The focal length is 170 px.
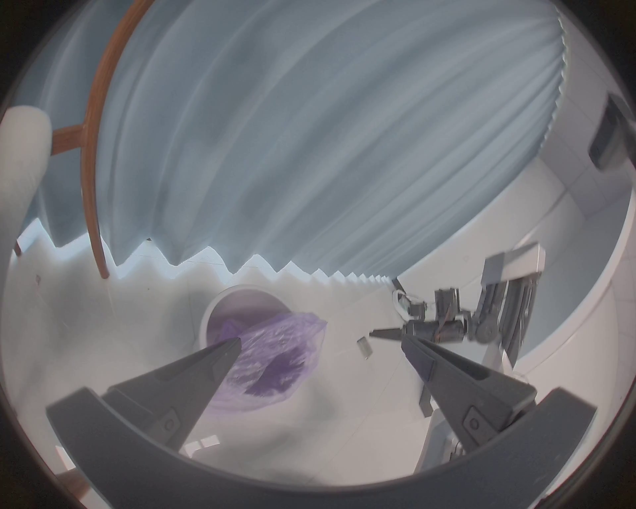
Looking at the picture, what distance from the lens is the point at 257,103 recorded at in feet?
0.728

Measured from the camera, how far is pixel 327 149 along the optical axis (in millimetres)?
381

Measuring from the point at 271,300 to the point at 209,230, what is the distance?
280 millimetres

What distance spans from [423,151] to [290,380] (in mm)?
736

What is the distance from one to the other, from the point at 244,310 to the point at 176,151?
1.230 feet

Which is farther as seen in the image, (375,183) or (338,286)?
(338,286)

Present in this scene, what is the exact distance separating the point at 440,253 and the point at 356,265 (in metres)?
1.446

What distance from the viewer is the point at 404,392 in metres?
0.886

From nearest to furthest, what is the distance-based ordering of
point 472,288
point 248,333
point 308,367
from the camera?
point 248,333, point 308,367, point 472,288

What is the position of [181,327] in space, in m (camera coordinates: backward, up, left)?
(-0.372, -0.196, 0.374)

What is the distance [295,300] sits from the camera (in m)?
0.790

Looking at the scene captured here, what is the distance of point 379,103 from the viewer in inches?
11.65

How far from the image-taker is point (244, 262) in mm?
538

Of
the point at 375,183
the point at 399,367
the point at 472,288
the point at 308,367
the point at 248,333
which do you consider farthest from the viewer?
the point at 472,288

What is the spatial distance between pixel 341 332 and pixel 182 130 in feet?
3.214

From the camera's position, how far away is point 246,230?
488mm

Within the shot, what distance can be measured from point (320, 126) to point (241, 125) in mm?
199

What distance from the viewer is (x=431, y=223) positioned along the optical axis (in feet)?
3.482

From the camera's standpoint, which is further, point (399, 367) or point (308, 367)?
point (399, 367)

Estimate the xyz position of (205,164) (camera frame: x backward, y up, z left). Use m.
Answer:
(-0.278, 0.181, 0.224)

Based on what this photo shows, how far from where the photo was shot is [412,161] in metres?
0.498

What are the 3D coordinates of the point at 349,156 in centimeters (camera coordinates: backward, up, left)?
(-39.0, 24.9, -7.7)
